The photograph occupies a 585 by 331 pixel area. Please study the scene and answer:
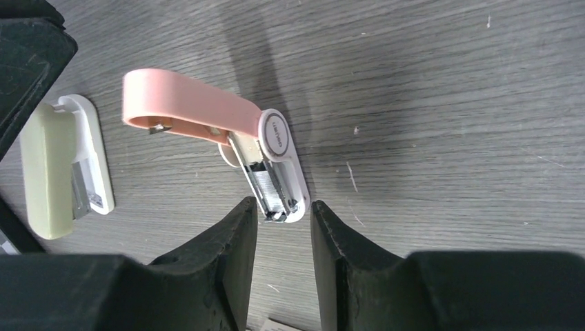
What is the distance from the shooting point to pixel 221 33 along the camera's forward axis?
14.8 cm

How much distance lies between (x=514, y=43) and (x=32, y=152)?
0.27 m

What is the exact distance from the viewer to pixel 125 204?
256 mm

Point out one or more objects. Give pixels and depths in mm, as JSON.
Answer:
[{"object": "white stapler", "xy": [96, 200], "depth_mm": 257}, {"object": "pale green stapler", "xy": [48, 173], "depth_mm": 200}, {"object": "pink stapler", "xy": [186, 103], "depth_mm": 98}]

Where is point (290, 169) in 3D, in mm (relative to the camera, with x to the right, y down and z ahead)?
(1, 0, 155)

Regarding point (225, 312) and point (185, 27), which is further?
point (185, 27)

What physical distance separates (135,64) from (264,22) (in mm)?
95

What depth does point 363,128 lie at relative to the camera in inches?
5.42

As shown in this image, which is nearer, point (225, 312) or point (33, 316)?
point (33, 316)

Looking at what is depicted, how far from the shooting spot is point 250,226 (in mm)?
121

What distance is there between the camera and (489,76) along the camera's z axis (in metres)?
0.11

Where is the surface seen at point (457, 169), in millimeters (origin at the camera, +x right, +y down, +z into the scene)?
(72, 0, 127)

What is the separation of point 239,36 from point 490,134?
0.12m

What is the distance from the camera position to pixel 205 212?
212mm

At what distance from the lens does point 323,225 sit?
104mm

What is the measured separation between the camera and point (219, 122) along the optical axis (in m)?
0.11

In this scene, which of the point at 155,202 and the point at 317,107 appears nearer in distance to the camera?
the point at 317,107

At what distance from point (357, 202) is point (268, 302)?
0.395ft
